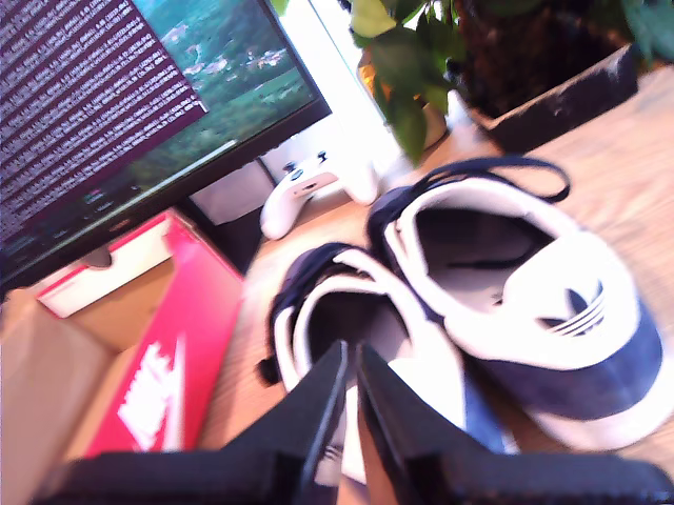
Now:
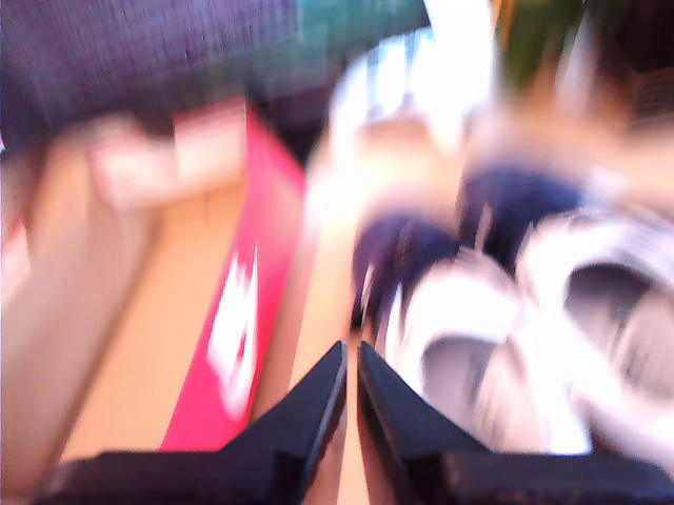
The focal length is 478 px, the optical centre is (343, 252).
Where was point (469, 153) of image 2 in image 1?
hidden
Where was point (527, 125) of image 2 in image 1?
hidden
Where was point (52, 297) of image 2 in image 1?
out of view
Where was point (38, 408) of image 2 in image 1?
out of view
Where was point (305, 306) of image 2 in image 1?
[240, 380]
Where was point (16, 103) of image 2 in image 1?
out of view
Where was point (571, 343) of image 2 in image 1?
[438, 286]
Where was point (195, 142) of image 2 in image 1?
[126, 248]
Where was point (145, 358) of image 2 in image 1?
hidden
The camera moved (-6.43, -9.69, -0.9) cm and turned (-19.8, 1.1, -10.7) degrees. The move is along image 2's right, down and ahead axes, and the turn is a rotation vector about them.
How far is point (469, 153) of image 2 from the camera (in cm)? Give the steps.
In image 1: hidden, so can't triangulate
Depth by eye ~ 43.6 cm
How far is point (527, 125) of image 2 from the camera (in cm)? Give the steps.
In image 1: hidden, so can't triangulate
Depth by eye ~ 42.7 cm
